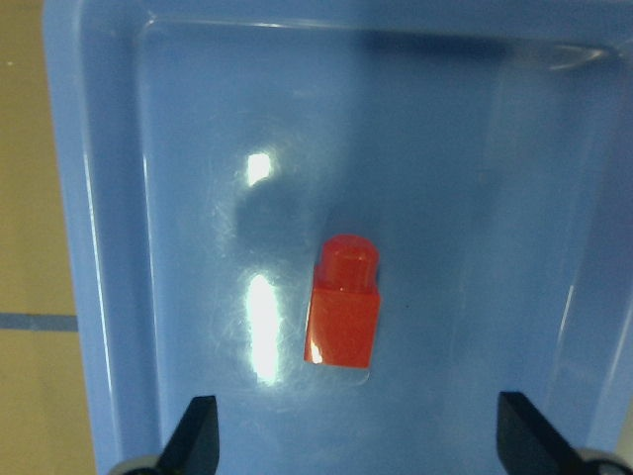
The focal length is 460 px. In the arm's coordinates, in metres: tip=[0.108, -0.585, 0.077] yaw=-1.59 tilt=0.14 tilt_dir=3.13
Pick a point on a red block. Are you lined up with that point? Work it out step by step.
Red block: pixel (342, 312)
Spot straight below the gripper: (346, 338)
Offset right in the image ≈ -0.001 m
Offset up in the image ≈ 0.013 m
Image right, in the arm's axes = (cos(yaw), sin(yaw)) = (cos(-1.59), sin(-1.59)) = (-0.019, -1.000)
Image up, in the arm's axes = (-sin(yaw), cos(yaw)) = (1.000, -0.019)
Move = offset right × image right + offset up × image up = -0.001 × (-0.019, -1.000) + 0.013 × (1.000, -0.019) = (0.013, 0.001) m
New position = tip + move = (0.108, -0.585) + (0.013, 0.001) = (0.121, -0.584) m
Length of the move = √(0.013² + 0.001²) = 0.013 m
Lined up (within 0.02 m)? 0.013 < 0.02, so yes
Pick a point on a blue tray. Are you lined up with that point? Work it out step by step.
Blue tray: pixel (90, 246)
Spot straight below the gripper: (346, 338)
Offset right in the image ≈ -0.111 m
Offset up in the image ≈ 0.045 m
Image right, in the arm's axes = (cos(yaw), sin(yaw)) = (cos(-1.59), sin(-1.59)) = (-0.019, -1.000)
Image up, in the arm's axes = (-sin(yaw), cos(yaw)) = (1.000, -0.019)
Move = offset right × image right + offset up × image up = -0.111 × (-0.019, -1.000) + 0.045 × (1.000, -0.019) = (0.047, 0.110) m
New position = tip + move = (0.108, -0.585) + (0.047, 0.110) = (0.155, -0.475) m
Length of the move = √(0.047² + 0.110²) = 0.120 m
Lined up (within 0.02 m)? 0.120 ≥ 0.02, so no
